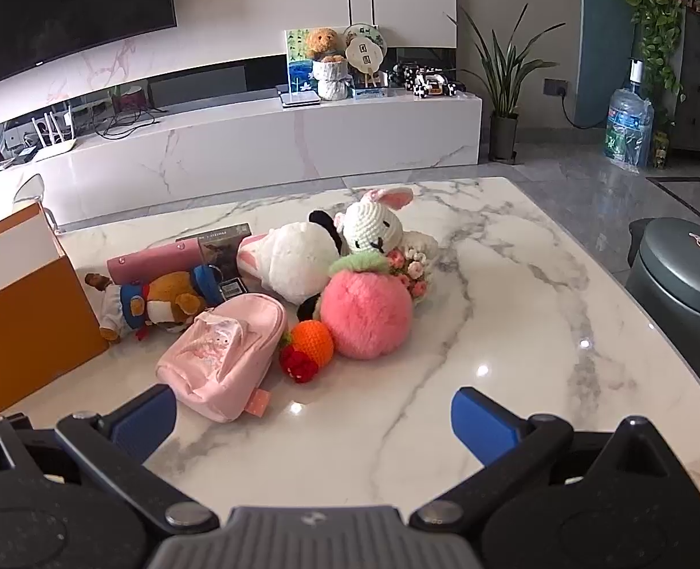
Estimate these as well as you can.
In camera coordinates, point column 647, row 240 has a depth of 22.9 inches.
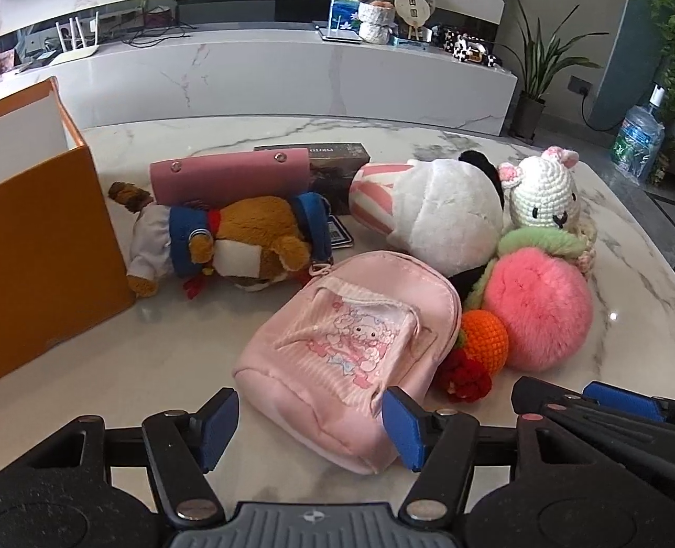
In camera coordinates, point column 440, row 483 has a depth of 2.7 inches.
